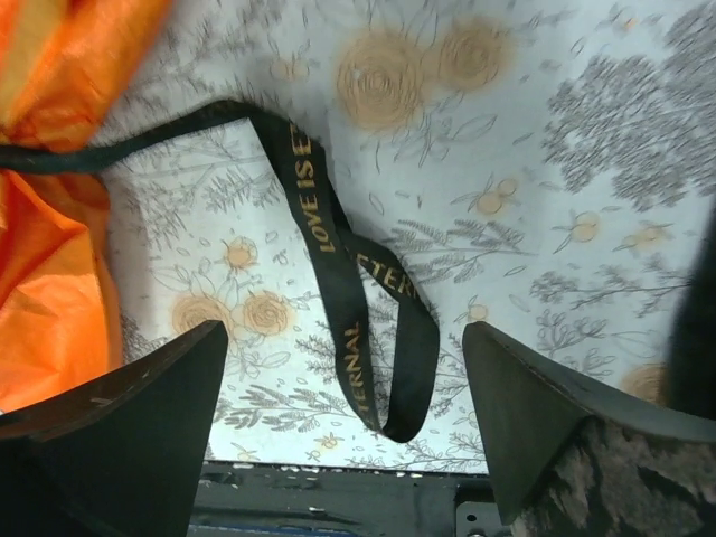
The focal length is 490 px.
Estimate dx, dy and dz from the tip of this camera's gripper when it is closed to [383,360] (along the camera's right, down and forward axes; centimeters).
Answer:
(1.9, 3.4, 13.4)

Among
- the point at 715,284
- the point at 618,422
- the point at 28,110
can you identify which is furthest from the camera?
the point at 715,284

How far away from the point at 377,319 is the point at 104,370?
0.480 ft

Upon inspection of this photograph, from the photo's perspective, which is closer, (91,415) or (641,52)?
(91,415)

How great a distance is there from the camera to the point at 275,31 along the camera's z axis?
0.223 metres

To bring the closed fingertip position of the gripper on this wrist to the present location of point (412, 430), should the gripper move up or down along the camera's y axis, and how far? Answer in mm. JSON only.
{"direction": "down", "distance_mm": 75}

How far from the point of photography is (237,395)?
309 millimetres

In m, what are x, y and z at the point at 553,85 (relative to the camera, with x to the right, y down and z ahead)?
(0.086, -0.081, 0.216)

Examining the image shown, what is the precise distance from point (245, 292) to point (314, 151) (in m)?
0.096

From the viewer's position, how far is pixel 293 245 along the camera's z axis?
10.36 inches

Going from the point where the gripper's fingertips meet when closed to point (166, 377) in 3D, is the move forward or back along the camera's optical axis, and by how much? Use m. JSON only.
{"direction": "back", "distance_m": 0.049}

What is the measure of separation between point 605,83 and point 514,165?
50 mm

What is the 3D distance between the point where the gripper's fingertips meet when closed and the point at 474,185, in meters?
0.123

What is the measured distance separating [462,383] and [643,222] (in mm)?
126

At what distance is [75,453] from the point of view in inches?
2.65

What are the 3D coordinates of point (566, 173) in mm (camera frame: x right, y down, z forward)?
(98, -44, 229)

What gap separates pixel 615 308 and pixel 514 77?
0.418ft

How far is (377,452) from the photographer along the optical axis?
310 mm

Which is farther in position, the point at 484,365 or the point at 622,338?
the point at 622,338

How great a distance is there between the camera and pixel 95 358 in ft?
0.797

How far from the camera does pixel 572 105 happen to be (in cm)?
21.8

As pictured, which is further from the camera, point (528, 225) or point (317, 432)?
point (317, 432)

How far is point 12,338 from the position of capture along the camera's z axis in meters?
0.226

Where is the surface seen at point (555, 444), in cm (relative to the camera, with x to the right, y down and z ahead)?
(3.5, 3.1, 8.6)

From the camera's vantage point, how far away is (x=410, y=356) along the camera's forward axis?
10.87 inches

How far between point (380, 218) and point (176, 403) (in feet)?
0.536

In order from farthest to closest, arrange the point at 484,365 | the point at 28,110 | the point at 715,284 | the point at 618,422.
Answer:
the point at 715,284, the point at 28,110, the point at 484,365, the point at 618,422
